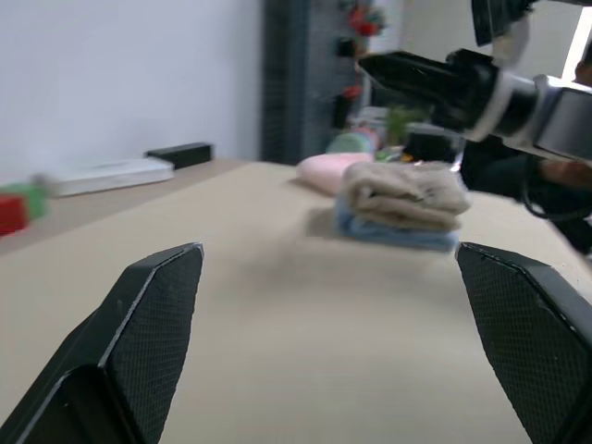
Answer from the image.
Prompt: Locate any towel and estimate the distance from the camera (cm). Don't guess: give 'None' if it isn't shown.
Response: column 404, row 194, 44.8cm

